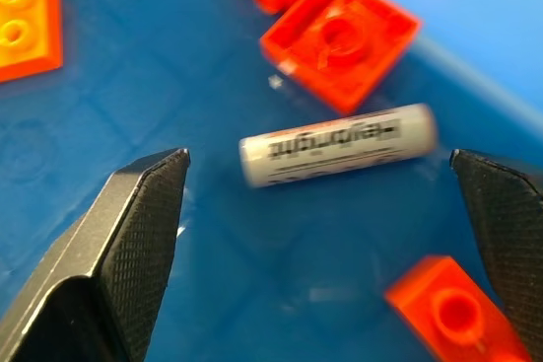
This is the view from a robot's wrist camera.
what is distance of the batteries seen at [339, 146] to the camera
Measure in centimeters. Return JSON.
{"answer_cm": 10.2}

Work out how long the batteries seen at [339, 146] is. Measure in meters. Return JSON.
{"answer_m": 0.053}

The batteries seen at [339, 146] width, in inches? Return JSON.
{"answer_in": 0.5}

